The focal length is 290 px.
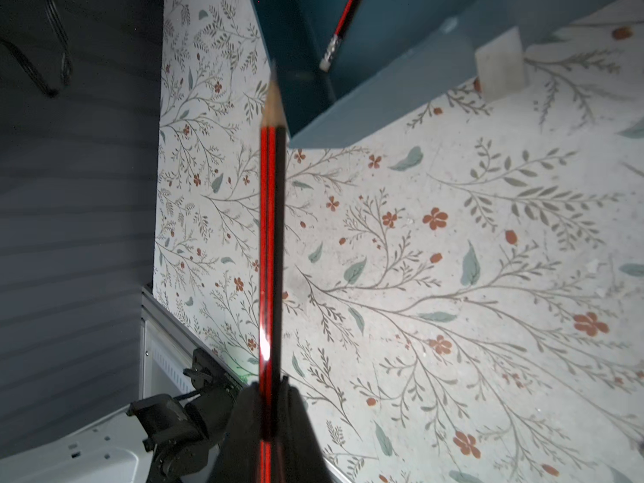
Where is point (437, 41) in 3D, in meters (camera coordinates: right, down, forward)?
(0.041, -0.068, 0.113)

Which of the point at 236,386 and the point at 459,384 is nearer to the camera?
the point at 459,384

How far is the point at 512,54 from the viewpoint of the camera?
0.128 meters

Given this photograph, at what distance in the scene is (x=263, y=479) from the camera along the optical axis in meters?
0.060

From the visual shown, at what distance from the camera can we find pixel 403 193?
0.853 feet

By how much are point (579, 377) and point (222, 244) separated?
36.8 cm

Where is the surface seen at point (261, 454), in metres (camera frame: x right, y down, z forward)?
(-0.015, 0.049, 0.071)

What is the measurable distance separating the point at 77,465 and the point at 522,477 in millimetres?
366

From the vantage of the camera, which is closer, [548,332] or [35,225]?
[548,332]

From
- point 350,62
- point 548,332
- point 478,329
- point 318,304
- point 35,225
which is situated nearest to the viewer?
point 350,62

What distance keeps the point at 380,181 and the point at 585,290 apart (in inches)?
5.78

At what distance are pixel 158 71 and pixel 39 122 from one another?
209 millimetres

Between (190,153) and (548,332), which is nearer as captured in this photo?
(548,332)

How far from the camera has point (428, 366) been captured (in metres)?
0.264

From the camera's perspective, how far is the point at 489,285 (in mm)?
234

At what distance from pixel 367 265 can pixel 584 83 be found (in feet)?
0.582

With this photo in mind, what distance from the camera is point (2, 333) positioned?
15.09 inches

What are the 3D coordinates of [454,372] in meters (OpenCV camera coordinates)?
(0.102, 0.097, 0.254)

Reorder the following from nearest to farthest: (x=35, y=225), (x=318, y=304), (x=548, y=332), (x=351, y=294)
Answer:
(x=548, y=332), (x=351, y=294), (x=318, y=304), (x=35, y=225)

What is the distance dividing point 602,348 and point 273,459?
22.7 centimetres

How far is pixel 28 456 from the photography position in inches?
8.74

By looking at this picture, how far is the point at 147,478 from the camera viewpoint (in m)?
0.282

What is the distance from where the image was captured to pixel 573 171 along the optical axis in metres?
0.205
